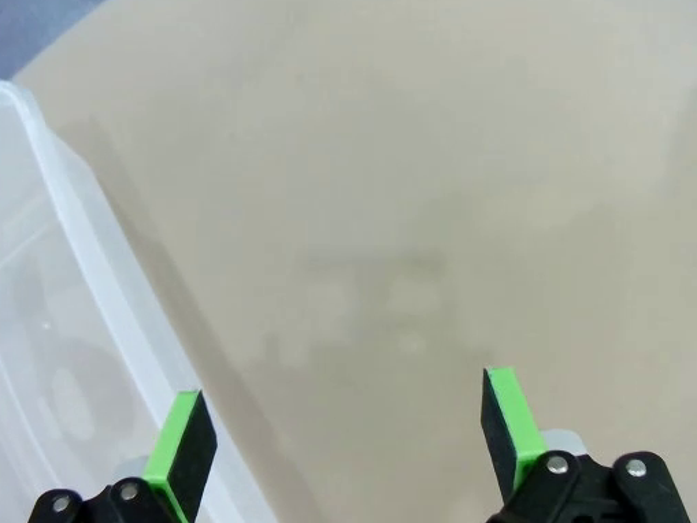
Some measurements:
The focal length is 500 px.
The estimated depth of point 675,337 from the camera is 0.274 meters.
The distance between the lens and point 393,394 is 0.284 meters.
Point 469,63 appears at a camera distance of 0.298 meters.
In camera coordinates, point 437,133 has a depth of 0.295 meters.
Measured point to point, point 393,394 and point 458,321 are 0.057 meters apart.
In the real scene, point 437,133 and point 469,63 are separated by 0.055 meters, point to point.
Measured in 3D, the distance from point 373,132 to point 541,364 is 0.175 meters.
The depth at point 541,364 is 0.280 meters.
